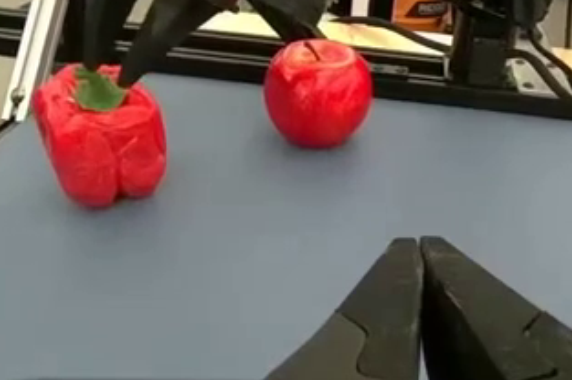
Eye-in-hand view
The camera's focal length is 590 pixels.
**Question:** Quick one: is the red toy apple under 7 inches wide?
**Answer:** Yes

